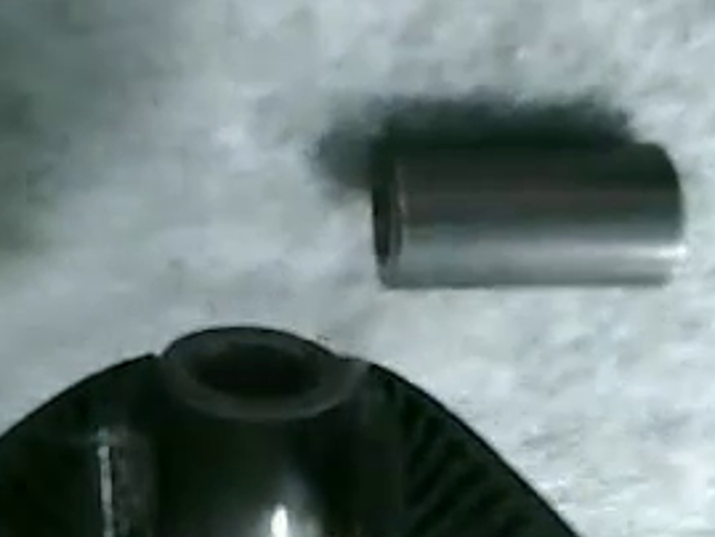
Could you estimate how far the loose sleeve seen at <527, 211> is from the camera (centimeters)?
I'd estimate 13.5cm.
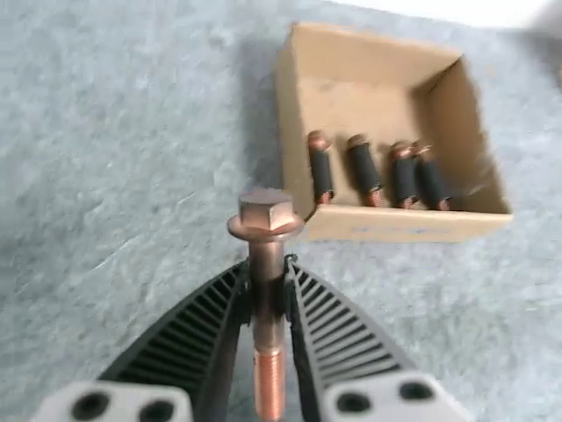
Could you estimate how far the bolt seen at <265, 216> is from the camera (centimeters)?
I'd estimate 10.9cm.
